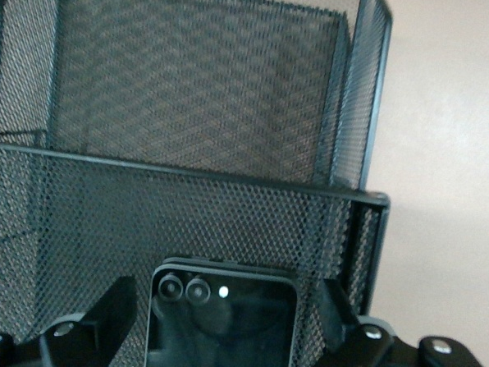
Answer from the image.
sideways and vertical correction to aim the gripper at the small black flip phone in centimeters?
0.3 cm left, 1.5 cm down
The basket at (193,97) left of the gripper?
Yes
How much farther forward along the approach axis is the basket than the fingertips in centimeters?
12.6 cm
